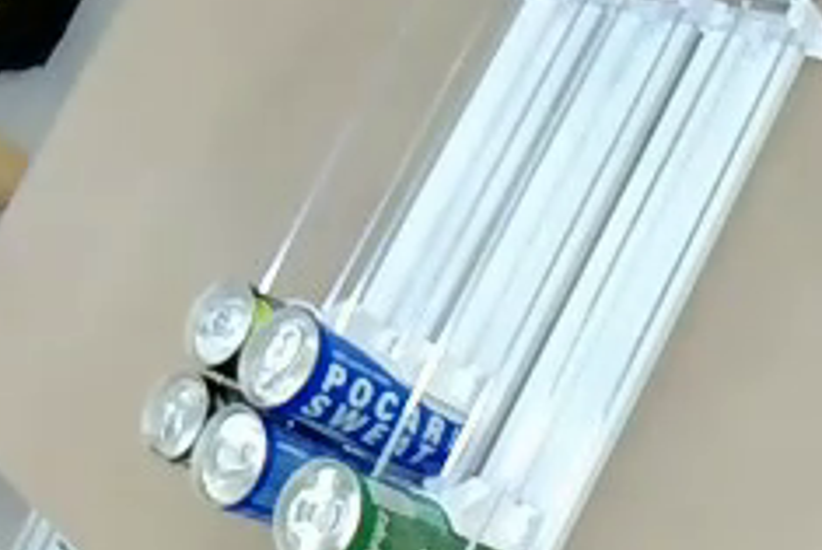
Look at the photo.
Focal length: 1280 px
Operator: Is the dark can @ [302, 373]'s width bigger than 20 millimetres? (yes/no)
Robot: Yes.
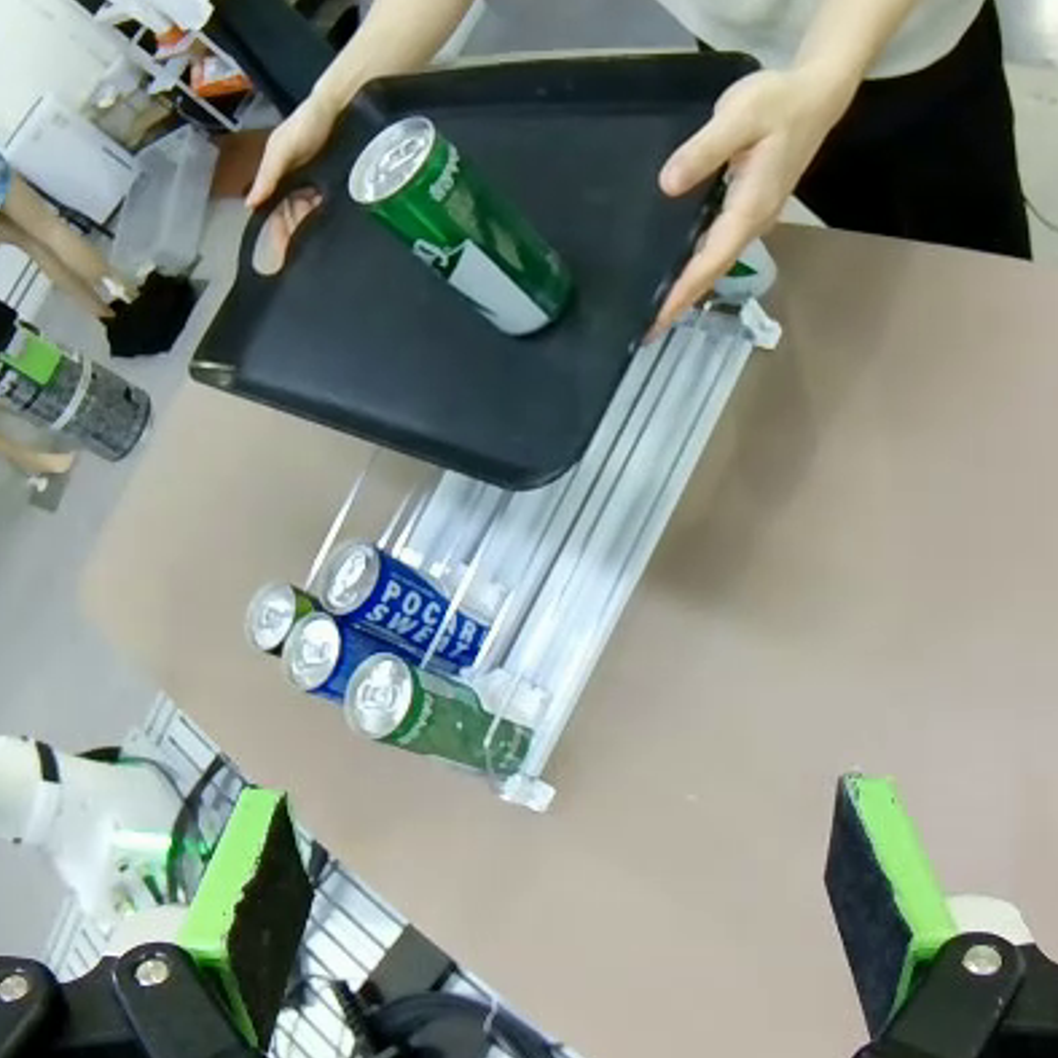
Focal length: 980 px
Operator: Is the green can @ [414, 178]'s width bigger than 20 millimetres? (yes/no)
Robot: Yes.
